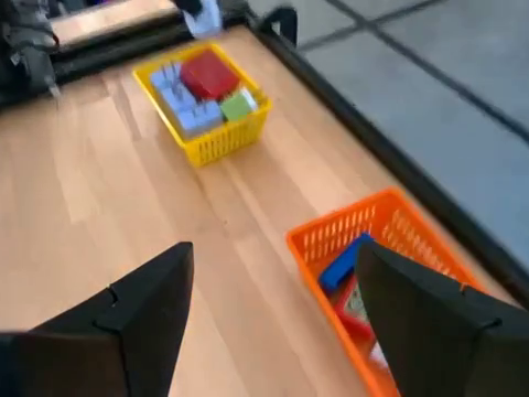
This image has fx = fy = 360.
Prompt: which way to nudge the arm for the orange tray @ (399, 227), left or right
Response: Hmm, right.

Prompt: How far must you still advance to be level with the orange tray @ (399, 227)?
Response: 20 cm or so.

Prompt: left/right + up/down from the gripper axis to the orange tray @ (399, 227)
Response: It's 13 cm right and 8 cm down in the gripper's frame.

